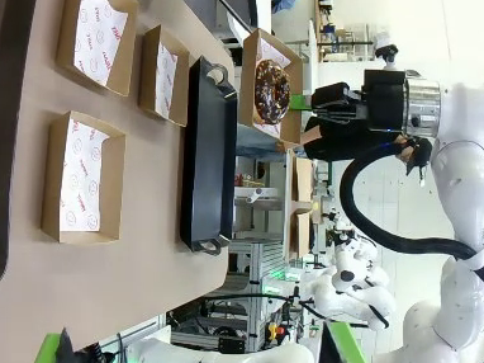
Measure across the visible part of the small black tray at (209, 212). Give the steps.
True span ≈ 41.2 cm
Edge pixels: (205, 251), (213, 63)
Span in pixels = √((213 - 205)² + (251 - 63)²) = 188 px
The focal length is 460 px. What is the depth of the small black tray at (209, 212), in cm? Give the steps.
Distance from the camera = focal length × true span / span in pixels = 460 × 41.2 / 188 = 100.8 cm
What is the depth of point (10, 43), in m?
0.397
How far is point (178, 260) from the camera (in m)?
0.857
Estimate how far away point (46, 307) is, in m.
0.481
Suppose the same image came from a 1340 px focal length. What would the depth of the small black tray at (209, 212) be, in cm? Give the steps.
Distance from the camera = focal length × true span / span in pixels = 1340 × 41.2 / 188 = 293.7 cm
